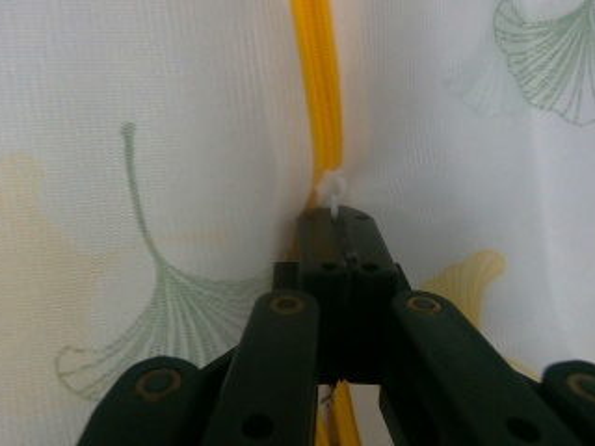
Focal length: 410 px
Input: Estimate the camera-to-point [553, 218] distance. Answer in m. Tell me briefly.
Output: Roughly 0.131 meters from the viewpoint.
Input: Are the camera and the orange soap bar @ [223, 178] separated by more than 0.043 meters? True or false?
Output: I'd need a view that shows the orange soap bar, and this one doesn't.
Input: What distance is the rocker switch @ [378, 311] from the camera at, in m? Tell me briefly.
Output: I don't see the rocker switch anywhere in the frame.
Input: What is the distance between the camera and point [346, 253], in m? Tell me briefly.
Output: It's 0.083 meters away.
